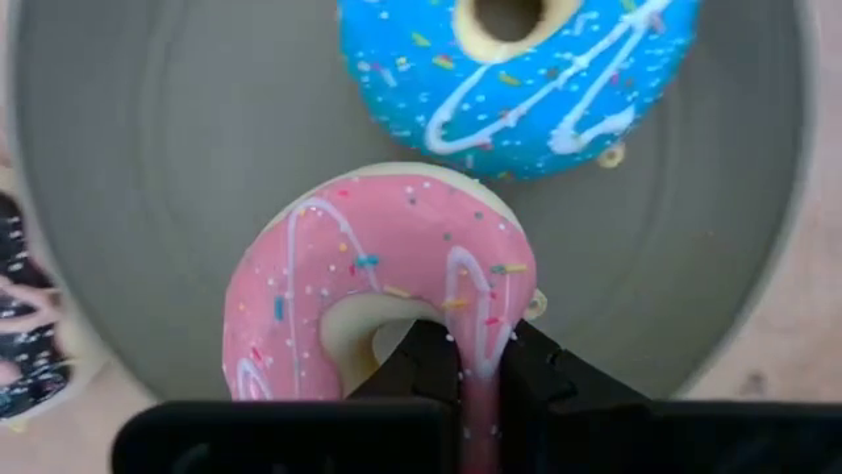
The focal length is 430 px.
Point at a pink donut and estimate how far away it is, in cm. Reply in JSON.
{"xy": [399, 244], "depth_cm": 8.1}
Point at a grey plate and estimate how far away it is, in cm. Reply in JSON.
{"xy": [186, 96], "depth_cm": 12.2}
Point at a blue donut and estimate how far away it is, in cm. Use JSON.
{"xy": [516, 113], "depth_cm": 9.3}
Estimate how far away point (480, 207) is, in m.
0.08
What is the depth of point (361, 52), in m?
0.09
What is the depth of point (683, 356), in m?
0.13
